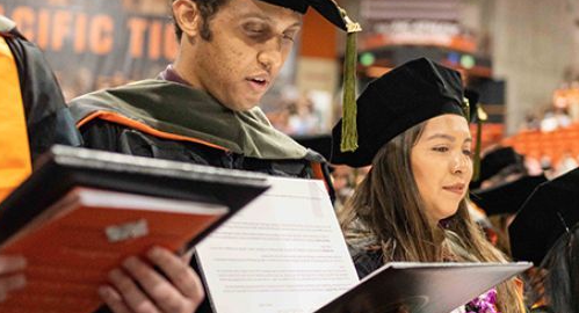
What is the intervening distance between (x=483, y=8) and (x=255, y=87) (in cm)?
1649

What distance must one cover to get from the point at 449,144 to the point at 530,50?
659 inches

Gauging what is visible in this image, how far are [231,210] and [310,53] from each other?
1695 centimetres

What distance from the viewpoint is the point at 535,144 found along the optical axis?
16229mm

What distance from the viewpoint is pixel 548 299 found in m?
3.10

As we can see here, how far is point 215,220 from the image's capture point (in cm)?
117

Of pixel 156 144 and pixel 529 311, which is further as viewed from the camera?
pixel 529 311

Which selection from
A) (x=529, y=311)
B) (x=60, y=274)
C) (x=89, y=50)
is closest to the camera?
(x=60, y=274)

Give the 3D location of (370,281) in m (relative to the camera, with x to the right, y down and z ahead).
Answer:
(0.12, 0.18, 1.52)

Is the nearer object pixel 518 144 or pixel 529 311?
pixel 529 311

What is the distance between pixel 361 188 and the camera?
269cm

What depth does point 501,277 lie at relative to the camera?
1887mm

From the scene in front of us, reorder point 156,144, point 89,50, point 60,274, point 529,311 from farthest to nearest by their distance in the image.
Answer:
point 89,50, point 529,311, point 156,144, point 60,274

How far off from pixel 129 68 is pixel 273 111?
2453mm

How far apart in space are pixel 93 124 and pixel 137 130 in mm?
87

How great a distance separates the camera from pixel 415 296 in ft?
5.68

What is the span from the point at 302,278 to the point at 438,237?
0.83 meters

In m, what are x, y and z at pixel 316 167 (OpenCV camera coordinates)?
(0.06, 0.02, 2.30)

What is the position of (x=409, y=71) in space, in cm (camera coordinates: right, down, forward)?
(32, -22, 270)

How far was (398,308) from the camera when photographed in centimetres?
179

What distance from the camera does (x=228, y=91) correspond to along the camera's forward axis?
219cm

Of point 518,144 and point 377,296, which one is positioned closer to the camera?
point 377,296

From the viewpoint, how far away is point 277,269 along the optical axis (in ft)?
5.95
